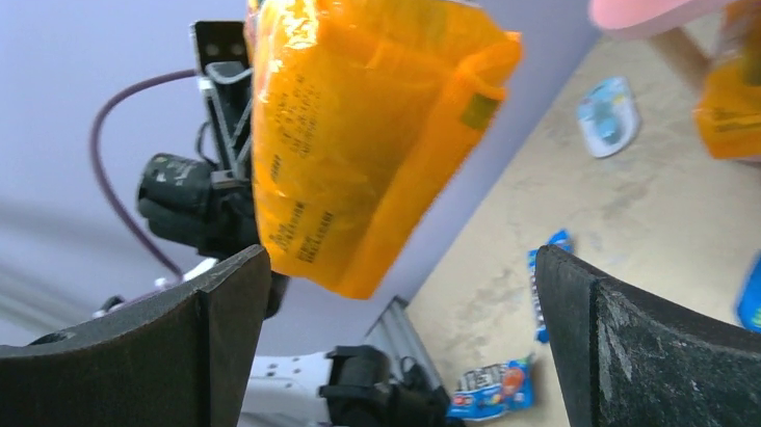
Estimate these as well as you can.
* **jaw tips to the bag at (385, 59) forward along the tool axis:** 38 millimetres.
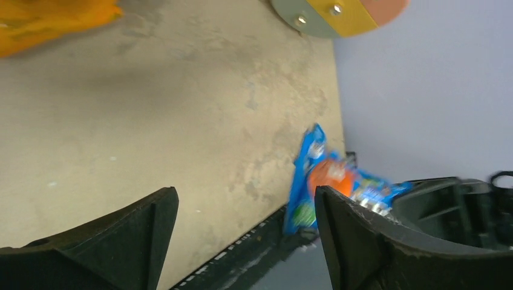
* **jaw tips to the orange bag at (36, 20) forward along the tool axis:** 152 millimetres.
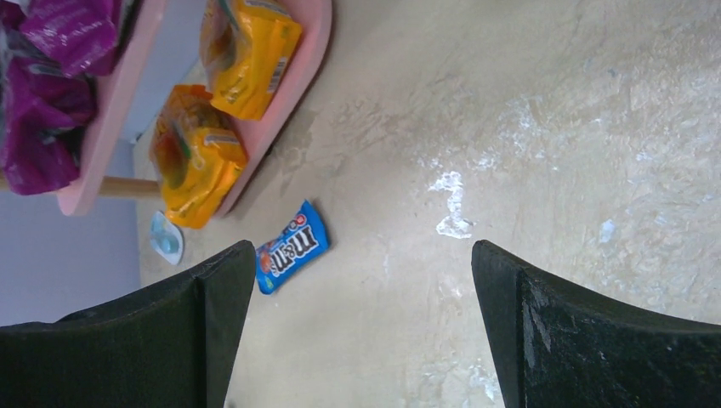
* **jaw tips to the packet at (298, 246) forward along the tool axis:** 150 millimetres.
